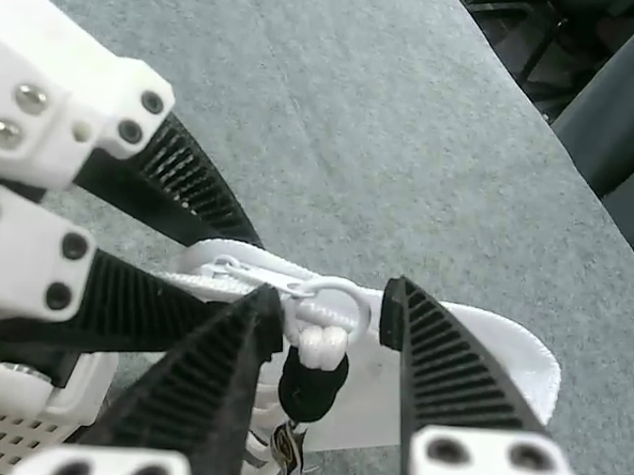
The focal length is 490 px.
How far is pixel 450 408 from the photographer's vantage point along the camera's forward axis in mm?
87

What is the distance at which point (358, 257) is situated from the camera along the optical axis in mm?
396

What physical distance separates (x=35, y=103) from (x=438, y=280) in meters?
0.357

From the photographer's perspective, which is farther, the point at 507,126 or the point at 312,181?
the point at 507,126

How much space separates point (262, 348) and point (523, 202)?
16.82 inches

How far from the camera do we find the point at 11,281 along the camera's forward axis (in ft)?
0.293

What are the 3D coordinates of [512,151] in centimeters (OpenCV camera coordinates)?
(20.6, -9.1, 51.5)

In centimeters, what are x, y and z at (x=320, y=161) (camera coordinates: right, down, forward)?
(0.3, -6.8, 43.2)

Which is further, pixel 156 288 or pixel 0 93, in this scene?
pixel 156 288

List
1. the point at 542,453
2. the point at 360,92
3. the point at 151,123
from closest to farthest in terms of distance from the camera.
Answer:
1. the point at 542,453
2. the point at 151,123
3. the point at 360,92

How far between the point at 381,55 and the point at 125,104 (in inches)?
18.32

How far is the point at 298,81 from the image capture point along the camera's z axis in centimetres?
47.1

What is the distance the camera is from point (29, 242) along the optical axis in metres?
0.091

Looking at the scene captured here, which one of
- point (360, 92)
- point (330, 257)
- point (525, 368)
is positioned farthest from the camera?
point (360, 92)

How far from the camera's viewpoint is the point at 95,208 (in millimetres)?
352

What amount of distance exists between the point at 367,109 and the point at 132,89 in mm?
392

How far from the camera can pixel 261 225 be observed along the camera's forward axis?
0.384m

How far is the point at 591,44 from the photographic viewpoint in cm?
165.9

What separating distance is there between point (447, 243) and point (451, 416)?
1.173 ft

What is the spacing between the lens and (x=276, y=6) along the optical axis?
514mm

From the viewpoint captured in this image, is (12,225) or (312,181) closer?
(12,225)

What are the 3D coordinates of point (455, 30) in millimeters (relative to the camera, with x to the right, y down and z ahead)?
(168, -251, 590)

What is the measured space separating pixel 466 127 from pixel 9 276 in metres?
0.489
